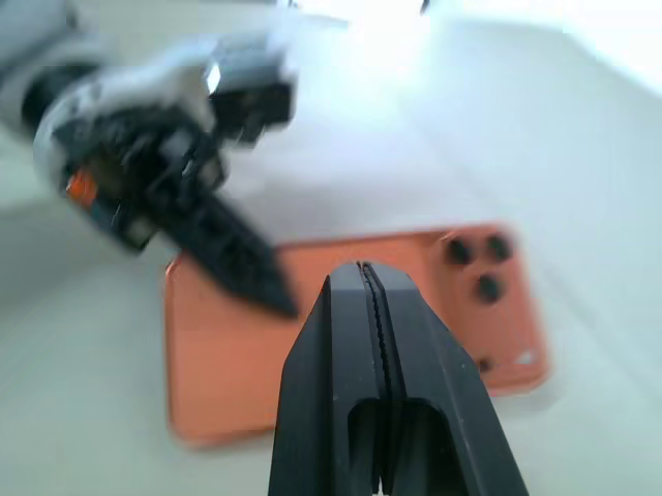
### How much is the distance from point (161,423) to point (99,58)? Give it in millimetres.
158 mm

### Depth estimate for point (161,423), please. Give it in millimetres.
159 mm

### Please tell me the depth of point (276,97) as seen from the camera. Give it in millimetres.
188 mm

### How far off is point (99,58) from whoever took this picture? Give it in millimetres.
179 mm

